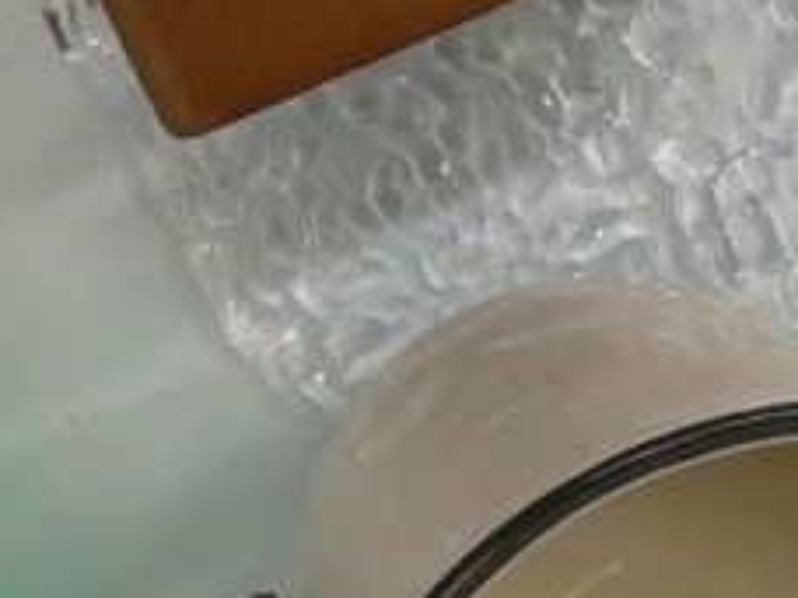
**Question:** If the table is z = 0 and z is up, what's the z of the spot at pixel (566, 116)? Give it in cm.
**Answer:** Its height is 0.0 cm.

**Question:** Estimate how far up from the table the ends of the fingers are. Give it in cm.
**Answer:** I'd estimate 8.2 cm.

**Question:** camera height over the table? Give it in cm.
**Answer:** The camera is at 21.1 cm.

